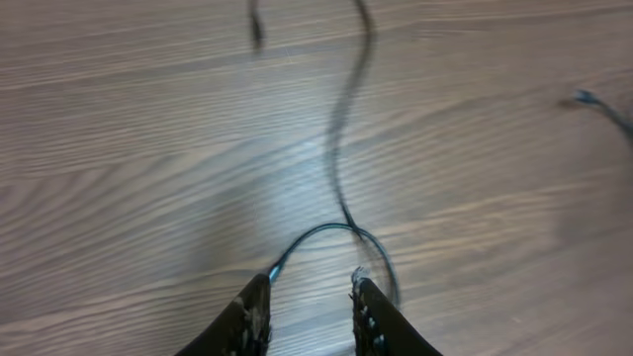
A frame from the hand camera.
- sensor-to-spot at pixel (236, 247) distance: 32.3 cm.
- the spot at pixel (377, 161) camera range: 35.5 cm.
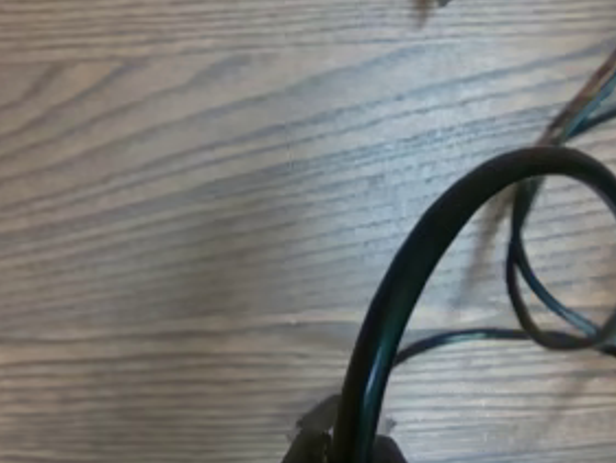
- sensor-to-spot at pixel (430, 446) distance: 33.1 cm.
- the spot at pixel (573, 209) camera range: 32.8 cm.
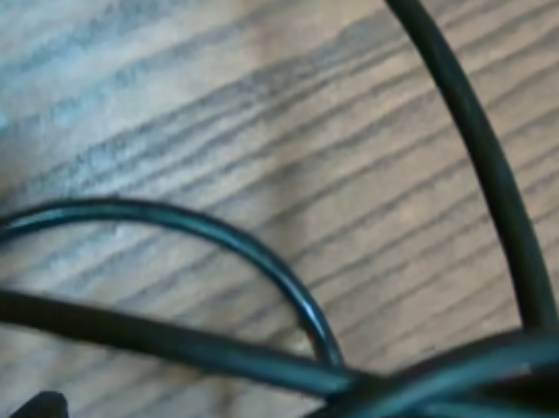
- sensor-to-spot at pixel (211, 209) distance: 14.6 cm.
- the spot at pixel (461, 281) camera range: 17.8 cm.
